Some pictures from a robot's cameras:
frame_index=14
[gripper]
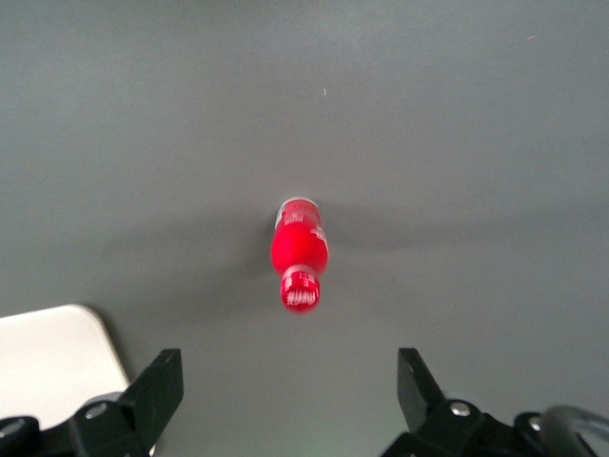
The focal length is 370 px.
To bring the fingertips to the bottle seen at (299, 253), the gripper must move 2 mm right, 18 mm up and 135 mm forward.
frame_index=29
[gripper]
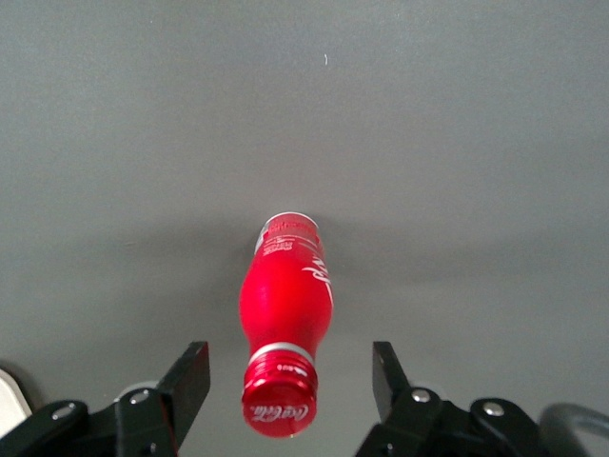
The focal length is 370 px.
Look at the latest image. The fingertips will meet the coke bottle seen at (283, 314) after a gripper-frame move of 0 mm left, 19 mm up and 4 mm back.
